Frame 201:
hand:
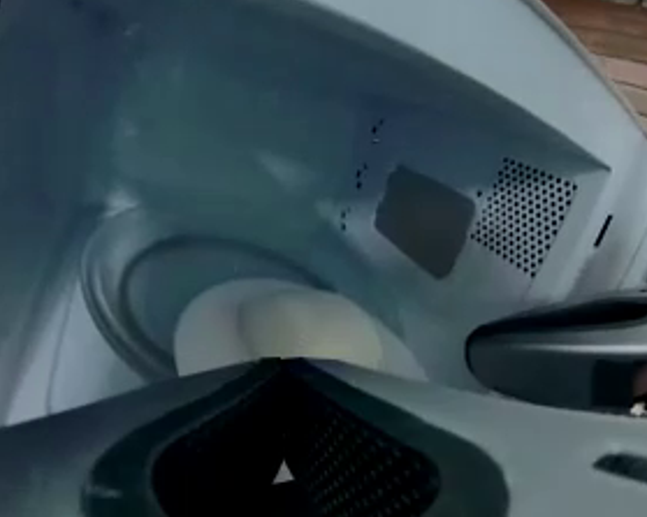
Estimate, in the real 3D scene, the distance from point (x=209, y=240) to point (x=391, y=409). 259 mm
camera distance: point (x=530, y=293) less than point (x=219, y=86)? yep
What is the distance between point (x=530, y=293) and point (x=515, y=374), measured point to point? 88 mm
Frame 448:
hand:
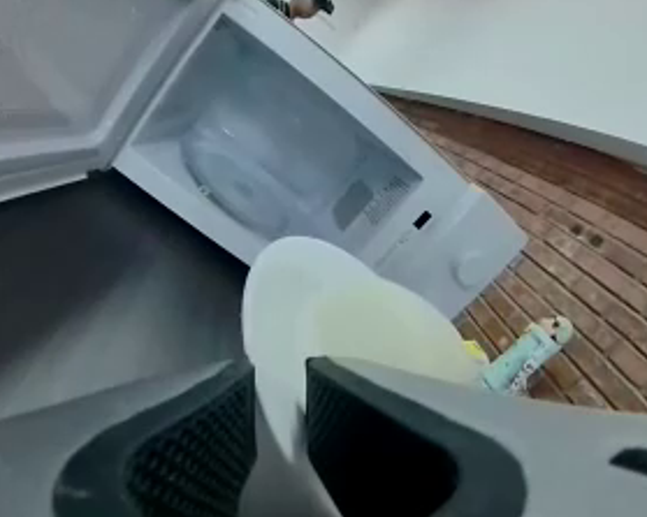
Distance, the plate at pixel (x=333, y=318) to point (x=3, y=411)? 170 mm
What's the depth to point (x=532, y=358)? 721 mm
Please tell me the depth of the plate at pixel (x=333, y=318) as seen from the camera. 158 mm
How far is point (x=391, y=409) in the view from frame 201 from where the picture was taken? 78 mm
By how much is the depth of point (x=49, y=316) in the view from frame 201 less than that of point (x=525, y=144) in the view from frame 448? 1001 mm
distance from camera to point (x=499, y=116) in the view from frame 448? 1240 mm
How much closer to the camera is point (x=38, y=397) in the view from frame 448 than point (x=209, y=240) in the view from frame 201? 154 mm
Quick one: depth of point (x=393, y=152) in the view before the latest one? 335 mm
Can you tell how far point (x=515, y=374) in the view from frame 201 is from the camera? 152 mm
